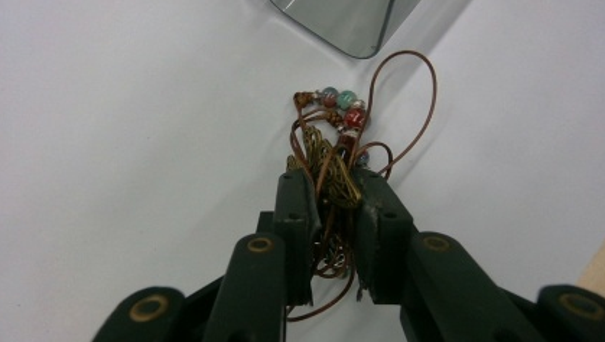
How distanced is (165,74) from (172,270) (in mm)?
87

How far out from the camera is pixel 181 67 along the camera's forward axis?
14.3 centimetres

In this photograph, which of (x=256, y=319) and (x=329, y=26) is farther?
(x=329, y=26)

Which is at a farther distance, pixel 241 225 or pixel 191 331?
pixel 241 225

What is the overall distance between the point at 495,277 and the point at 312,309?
69mm

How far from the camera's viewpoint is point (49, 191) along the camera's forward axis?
13.6cm

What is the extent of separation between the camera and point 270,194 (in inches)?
5.03

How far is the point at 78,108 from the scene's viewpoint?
0.14 m

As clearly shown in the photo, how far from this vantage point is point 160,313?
53 mm

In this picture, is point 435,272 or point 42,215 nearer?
point 435,272

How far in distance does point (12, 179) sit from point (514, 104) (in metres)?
0.22

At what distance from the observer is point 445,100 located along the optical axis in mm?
129

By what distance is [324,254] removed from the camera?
9.5 cm

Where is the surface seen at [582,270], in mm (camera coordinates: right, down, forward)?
(102, 36, 113)

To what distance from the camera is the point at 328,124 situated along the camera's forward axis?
13.0 cm

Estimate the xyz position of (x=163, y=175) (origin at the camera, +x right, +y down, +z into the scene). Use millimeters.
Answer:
(-59, 2, 133)

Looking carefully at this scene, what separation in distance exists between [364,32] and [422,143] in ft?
0.18
